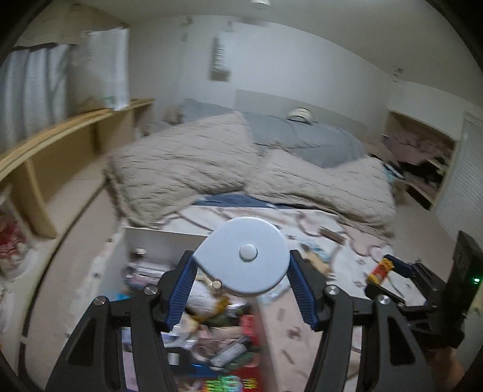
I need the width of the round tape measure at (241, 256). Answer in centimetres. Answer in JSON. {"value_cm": 4.8}
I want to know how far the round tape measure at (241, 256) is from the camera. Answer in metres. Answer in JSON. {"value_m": 0.103}
